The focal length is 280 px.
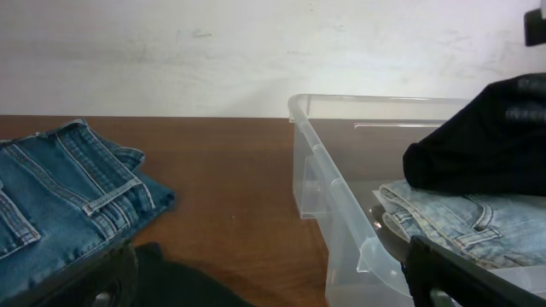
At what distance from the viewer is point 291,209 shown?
1.222 feet

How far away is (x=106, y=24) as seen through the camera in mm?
507

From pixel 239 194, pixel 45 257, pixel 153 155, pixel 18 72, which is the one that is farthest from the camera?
pixel 18 72

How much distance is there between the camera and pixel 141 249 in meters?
0.29

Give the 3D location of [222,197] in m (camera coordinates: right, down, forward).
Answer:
(-0.072, 0.060, 0.384)

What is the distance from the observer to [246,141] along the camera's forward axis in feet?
1.75

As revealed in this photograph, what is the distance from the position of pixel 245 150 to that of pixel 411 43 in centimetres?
43.8

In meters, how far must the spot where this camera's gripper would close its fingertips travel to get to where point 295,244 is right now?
0.24

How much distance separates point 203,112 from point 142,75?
141 mm

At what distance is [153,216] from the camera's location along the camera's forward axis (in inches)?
12.85

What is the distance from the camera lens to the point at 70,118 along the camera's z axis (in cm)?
57.2

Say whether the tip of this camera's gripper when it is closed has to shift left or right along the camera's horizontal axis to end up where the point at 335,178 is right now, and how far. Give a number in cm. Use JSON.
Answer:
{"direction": "right", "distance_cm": 4.6}

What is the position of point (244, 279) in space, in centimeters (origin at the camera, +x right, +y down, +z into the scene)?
(-3.0, 12.5, 27.6)

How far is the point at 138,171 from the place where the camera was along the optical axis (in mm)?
391

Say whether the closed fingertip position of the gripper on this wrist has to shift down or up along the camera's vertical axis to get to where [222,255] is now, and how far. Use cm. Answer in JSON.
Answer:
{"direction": "down", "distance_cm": 7.6}

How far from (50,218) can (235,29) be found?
17.17 inches

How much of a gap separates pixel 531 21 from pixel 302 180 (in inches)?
9.89

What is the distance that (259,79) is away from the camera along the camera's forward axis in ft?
1.97

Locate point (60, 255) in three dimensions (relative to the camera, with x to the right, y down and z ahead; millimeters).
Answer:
(-192, 91, 247)

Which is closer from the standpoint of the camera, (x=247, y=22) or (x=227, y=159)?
(x=227, y=159)

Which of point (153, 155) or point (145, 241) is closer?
point (145, 241)

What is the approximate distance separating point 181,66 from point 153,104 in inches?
4.08

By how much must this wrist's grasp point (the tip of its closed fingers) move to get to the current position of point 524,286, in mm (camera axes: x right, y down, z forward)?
(126, 32, 42)

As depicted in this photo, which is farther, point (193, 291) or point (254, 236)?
point (254, 236)

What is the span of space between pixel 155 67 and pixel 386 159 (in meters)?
0.47

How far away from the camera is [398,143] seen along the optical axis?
412mm

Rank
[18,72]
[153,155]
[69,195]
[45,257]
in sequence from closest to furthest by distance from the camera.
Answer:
1. [45,257]
2. [69,195]
3. [153,155]
4. [18,72]
